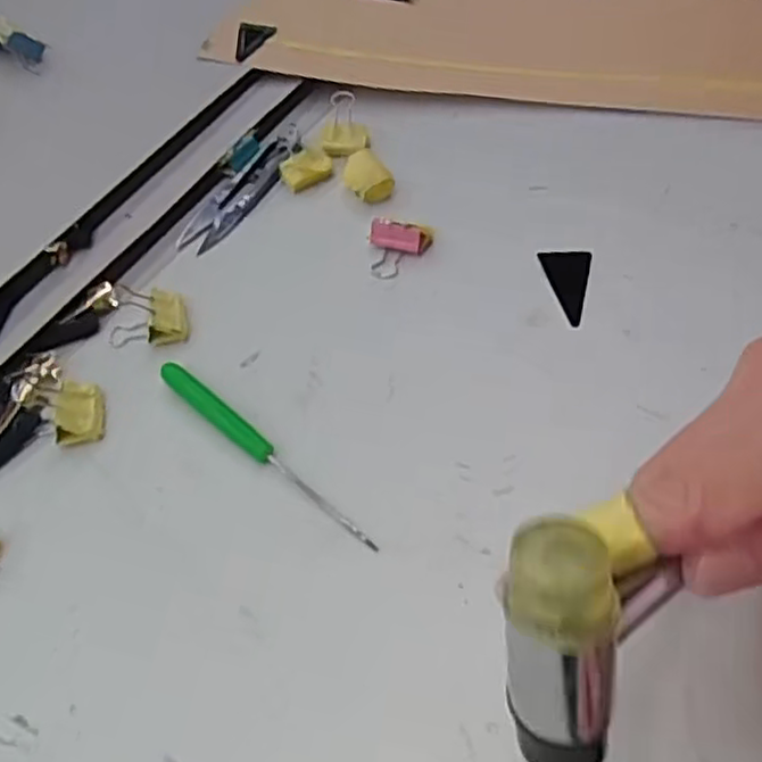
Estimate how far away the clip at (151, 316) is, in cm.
36.4
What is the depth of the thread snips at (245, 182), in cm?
44.2
